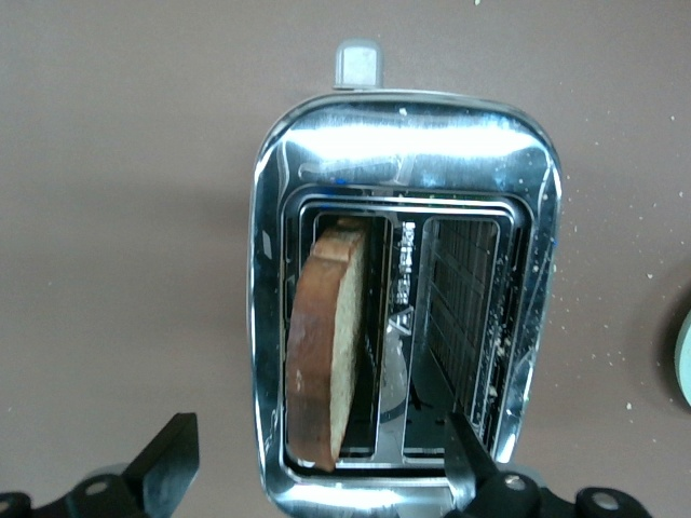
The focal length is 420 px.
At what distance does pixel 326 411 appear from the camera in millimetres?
170

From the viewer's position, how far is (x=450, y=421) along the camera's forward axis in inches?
5.56

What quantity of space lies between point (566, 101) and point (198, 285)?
36.8cm

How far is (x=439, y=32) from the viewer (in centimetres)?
34.1

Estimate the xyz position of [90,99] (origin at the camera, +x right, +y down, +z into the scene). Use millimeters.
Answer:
(-215, -136, 344)

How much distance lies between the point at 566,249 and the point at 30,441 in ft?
1.886

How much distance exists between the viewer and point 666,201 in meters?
0.387

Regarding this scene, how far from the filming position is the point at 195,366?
0.414m

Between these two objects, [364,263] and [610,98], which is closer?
[364,263]

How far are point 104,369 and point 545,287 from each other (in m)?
0.408

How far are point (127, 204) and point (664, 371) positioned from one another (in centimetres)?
55.7

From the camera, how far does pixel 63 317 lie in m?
0.396

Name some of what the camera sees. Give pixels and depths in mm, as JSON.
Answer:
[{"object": "toaster", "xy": [406, 290], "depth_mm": 207}, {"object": "bread slice", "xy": [323, 339], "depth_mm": 163}]

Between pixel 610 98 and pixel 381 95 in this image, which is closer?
pixel 381 95

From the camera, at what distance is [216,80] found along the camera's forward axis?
1.128ft

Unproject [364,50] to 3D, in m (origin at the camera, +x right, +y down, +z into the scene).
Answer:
(0.008, -0.114, 0.222)

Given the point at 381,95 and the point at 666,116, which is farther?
the point at 666,116

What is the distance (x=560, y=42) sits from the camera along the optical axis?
1.136 feet
